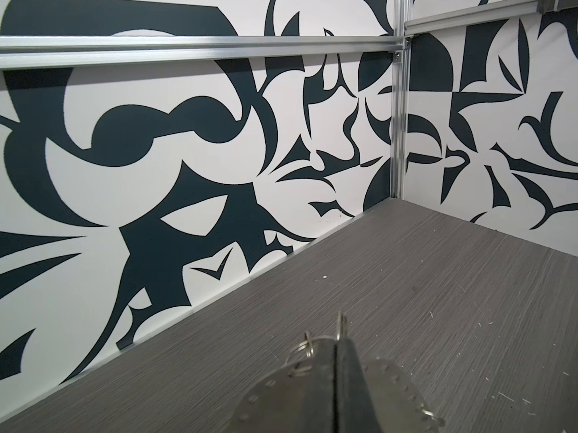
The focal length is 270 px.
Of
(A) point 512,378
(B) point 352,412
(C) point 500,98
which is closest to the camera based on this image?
(B) point 352,412

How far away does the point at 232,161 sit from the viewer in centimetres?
52.0

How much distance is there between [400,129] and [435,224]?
303 millimetres

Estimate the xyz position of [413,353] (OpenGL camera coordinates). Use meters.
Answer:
(0.183, -0.189, -0.374)

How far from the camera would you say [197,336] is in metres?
0.479

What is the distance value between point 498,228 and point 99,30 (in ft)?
2.941

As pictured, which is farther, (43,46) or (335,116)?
(335,116)

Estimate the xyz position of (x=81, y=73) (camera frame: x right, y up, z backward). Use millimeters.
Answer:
(-252, 167, -370)

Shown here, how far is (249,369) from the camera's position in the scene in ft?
1.341

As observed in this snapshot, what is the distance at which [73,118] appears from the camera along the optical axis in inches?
14.86

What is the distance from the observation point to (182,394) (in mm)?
398

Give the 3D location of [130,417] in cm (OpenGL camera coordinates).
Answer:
(-19.7, -24.0, -38.6)

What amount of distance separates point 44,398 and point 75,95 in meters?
0.387

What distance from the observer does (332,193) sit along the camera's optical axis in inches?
27.77

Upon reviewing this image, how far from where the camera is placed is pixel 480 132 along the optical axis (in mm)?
610

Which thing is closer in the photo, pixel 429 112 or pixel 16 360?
pixel 16 360

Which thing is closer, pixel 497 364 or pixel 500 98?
pixel 497 364

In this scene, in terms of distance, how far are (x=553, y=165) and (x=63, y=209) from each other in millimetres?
893

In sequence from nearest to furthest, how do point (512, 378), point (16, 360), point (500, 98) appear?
point (512, 378), point (16, 360), point (500, 98)

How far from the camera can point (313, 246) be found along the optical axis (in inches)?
25.74

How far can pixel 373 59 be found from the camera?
0.666m

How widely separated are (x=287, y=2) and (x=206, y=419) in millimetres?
637

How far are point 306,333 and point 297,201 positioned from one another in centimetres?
30.0
